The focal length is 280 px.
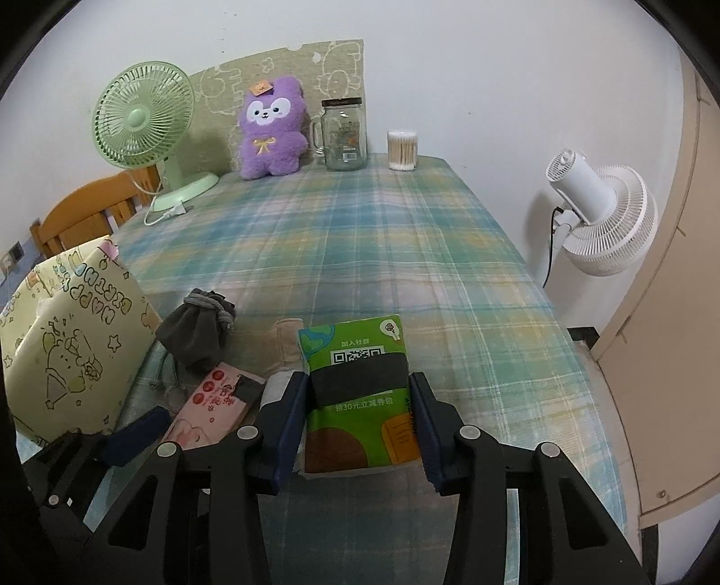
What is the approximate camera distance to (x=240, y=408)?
14.4 centimetres

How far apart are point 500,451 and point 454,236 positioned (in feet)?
0.830

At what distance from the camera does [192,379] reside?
0.167 metres

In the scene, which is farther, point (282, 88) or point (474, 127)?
point (474, 127)

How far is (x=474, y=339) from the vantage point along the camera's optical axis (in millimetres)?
180

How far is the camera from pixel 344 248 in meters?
0.270

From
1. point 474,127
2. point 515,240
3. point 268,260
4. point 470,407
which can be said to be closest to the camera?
point 470,407

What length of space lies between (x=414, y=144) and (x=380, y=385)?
0.461 metres

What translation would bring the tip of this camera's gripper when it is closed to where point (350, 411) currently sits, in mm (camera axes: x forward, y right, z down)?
(-26, -4, 3)

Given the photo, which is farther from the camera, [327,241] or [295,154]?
[295,154]

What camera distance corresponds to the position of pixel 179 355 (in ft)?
0.507

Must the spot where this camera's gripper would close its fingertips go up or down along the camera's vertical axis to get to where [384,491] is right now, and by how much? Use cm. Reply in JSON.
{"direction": "down", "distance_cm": 5.4}

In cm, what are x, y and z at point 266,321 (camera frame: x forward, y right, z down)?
(20.4, -7.0, 0.9)

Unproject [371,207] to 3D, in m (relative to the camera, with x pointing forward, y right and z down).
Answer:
(0.337, 0.017, -0.131)

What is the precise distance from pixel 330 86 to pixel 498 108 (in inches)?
14.45

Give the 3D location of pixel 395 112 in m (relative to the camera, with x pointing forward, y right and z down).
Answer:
(0.472, 0.079, -0.414)

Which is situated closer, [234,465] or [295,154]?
[234,465]

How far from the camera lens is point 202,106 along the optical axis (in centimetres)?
43.5

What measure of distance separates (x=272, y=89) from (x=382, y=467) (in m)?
0.616

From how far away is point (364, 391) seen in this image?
4.25 inches

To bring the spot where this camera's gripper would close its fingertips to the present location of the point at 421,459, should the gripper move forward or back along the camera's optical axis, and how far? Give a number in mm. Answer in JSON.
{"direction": "back", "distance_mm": 43}

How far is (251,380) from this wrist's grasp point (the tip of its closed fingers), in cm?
7.5

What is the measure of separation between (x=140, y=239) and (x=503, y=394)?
532 millimetres

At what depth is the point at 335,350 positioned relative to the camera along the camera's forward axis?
0.121 metres

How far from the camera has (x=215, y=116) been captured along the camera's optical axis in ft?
1.506

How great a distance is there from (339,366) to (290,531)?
9.0cm

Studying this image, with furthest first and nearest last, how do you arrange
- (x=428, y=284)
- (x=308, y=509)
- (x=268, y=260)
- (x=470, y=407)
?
(x=268, y=260) → (x=428, y=284) → (x=470, y=407) → (x=308, y=509)
